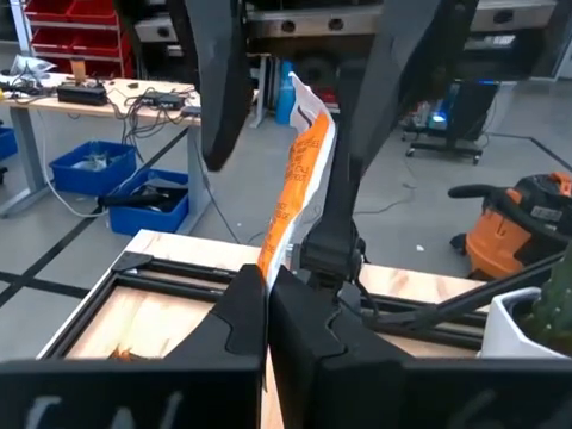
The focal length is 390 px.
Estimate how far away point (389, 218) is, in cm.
262.1
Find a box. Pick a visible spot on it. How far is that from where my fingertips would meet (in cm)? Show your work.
Where the fingertips would meet: pixel (265, 285), depth ≈ 11.0 cm
Box: pixel (76, 180), depth ≈ 280.5 cm
Ahead = object depth - fingertip depth = 280.5 - 11.0 = 269.5 cm
Right of the fingertips ≈ -112.2 cm
Down from the fingertips ≈ -29.2 cm
Distance = sqrt(ahead^2 + right^2 + down^2) = sqrt(269.5^2 + (-112.2)^2 + (-29.2)^2) = 293.4 cm
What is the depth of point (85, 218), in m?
2.600
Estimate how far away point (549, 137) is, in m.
3.895
